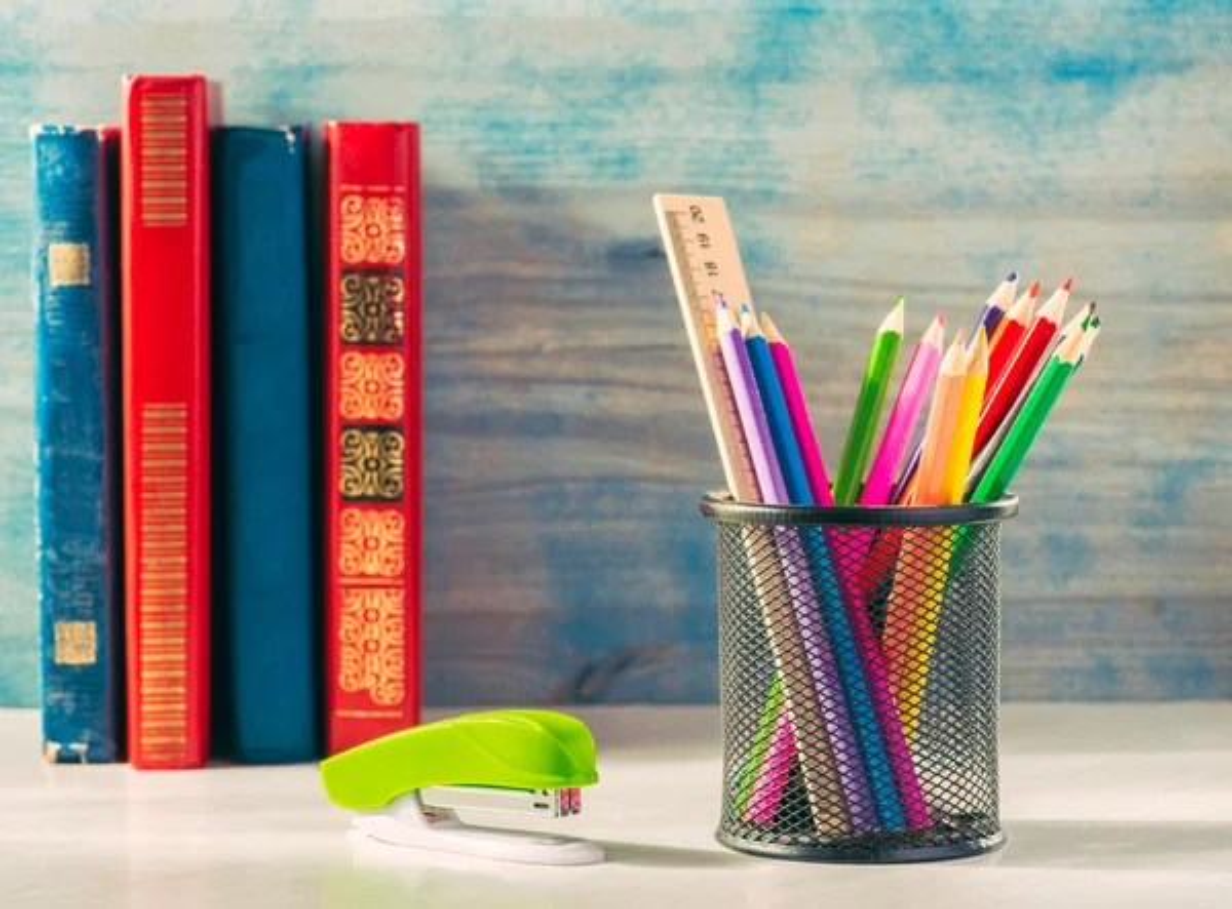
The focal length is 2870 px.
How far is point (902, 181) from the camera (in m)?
1.170
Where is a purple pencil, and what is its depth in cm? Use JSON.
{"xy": [803, 616], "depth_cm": 90.6}
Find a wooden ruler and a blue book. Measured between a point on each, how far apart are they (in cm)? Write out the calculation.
Wooden ruler: at (789, 649), depth ≈ 91.0 cm
Blue book: at (74, 440), depth ≈ 105.8 cm
Offset across the image ≈ 26.3 cm
Depth offset = 105.8 - 91.0 = 14.8 cm
Straight-line distance = sqrt(offset across the image^2 + depth offset^2) = sqrt(26.3^2 + 14.8^2) = 30.2 cm
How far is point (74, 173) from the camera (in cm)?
105.0
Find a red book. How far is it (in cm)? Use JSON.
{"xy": [165, 421], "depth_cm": 104.2}
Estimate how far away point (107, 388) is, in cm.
105.8
